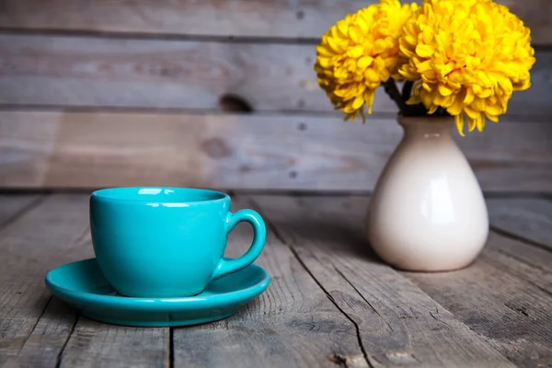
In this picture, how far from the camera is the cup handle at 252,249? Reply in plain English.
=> It's roughly 0.700 metres from the lens.
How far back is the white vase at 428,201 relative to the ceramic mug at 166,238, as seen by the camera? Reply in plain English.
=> It's 0.175 metres deeper.
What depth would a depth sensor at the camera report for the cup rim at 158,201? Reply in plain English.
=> Around 0.724 metres.
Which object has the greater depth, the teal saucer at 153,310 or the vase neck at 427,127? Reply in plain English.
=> The vase neck is further away.
